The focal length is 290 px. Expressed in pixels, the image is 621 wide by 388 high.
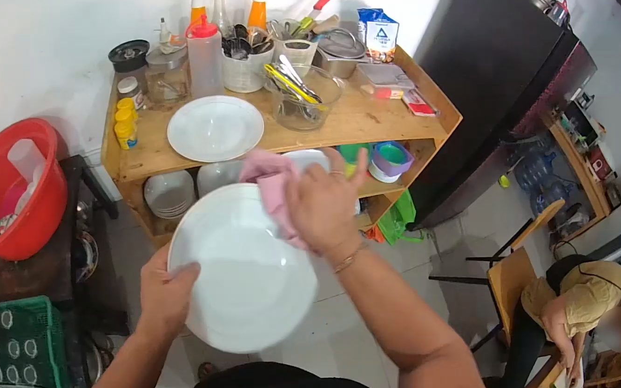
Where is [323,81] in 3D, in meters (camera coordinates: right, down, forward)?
(0.045, -0.329, 0.796)

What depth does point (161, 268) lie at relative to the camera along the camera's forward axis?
0.918ft

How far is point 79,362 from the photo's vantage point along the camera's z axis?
0.516m

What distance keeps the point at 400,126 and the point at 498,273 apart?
2.744 ft

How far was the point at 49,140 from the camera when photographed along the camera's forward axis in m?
0.620

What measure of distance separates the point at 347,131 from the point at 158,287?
25.20 inches

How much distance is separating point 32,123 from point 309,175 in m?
1.049

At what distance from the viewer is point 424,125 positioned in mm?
863

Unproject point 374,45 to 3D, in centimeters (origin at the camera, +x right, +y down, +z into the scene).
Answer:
(23.7, -52.1, 89.4)

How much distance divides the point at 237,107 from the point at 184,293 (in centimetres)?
48.6

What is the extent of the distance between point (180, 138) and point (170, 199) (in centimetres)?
29.8

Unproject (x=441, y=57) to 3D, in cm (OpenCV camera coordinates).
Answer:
(59.7, -62.0, 108.7)

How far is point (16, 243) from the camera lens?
1.598 feet

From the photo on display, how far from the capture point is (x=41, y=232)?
0.574 m

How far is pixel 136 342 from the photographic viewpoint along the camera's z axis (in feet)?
0.752

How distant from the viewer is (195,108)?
62.5cm

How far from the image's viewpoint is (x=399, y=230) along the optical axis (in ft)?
5.245

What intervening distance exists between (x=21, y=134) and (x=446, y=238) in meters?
2.244
